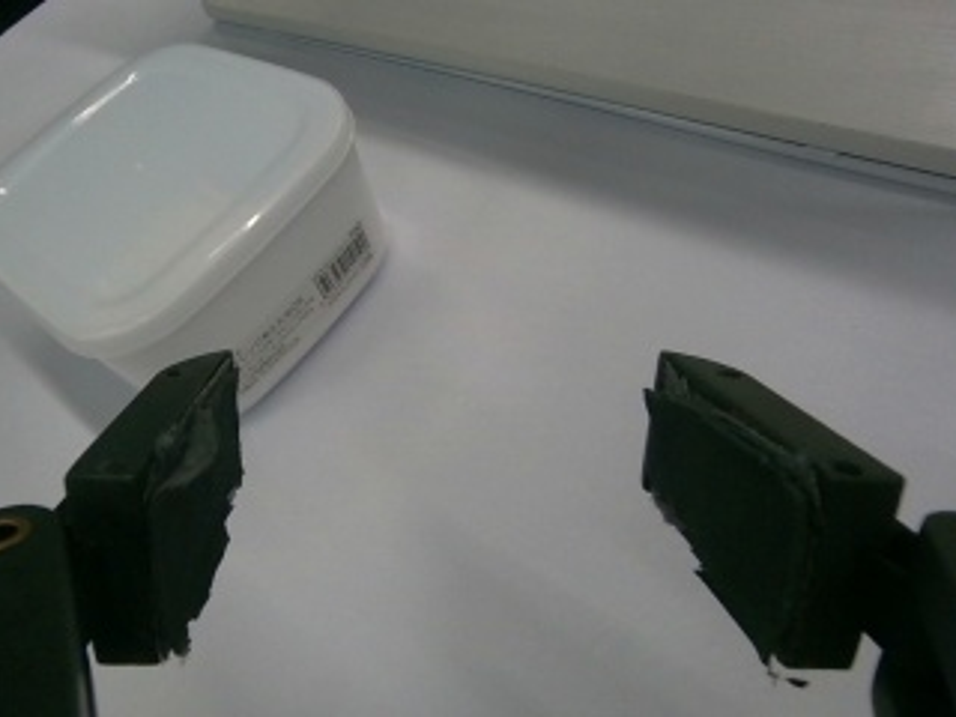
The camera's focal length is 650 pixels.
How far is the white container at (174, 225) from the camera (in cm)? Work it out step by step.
Physical size ≈ 11.0 cm
Opposite edges: (68, 345), (328, 85)
Size in the image = √((328 − 68)² + (345 − 85)²) = 368 px
Depth = focal length × physical size / size in the image = 650 × 11.0 / 368 = 19.4 cm
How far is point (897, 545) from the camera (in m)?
0.065
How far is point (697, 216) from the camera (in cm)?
21.7
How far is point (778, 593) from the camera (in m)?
0.069
